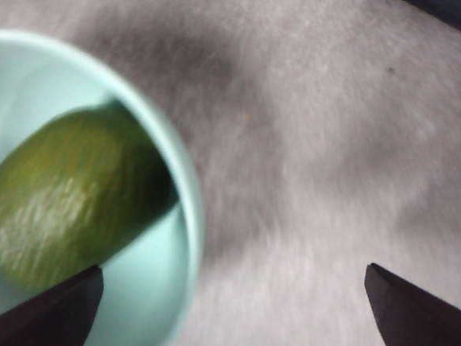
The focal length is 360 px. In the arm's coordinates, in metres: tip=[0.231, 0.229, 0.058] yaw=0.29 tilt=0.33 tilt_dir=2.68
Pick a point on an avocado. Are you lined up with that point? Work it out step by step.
Avocado: at (74, 194)
Where the gripper would land: (255, 245)
Gap right in the image ≈ -0.046 m
Gap up in the image ≈ 0.029 m
Image right, in the arm's axes = (cos(yaw), sin(yaw)) = (cos(0.29), sin(0.29)) = (0.958, 0.286)
Image up, in the arm's axes = (-sin(yaw), cos(yaw)) = (-0.286, 0.958)
Move = gap right × image right + gap up × image up = -0.046 × (0.958, 0.286) + 0.029 × (-0.286, 0.958) = (-0.052, 0.015) m
Goal = tip + move = (0.231, 0.229) + (-0.052, 0.015) = (0.179, 0.244) m
Distance to move = √((-0.052)² + 0.015²) = 0.054 m
Lined up (within 0.02 m)? 0.054 ≥ 0.02, so no
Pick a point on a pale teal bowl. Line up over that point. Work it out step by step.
Pale teal bowl: at (32, 77)
Where the gripper would land: (255, 245)
Gap right in the image ≈ -0.070 m
Gap up in the image ≈ 0.066 m
Image right, in the arm's axes = (cos(yaw), sin(yaw)) = (cos(0.29), sin(0.29)) = (0.958, 0.286)
Image up, in the arm's axes = (-sin(yaw), cos(yaw)) = (-0.286, 0.958)
Move = gap right × image right + gap up × image up = -0.070 × (0.958, 0.286) + 0.066 × (-0.286, 0.958) = (-0.086, 0.043) m
Goal = tip + move = (0.231, 0.229) + (-0.086, 0.043) = (0.145, 0.272) m
Distance to move = √((-0.086)² + 0.043²) = 0.096 m
Lined up already (within 0.02 m)? 0.096 ≥ 0.02, so no
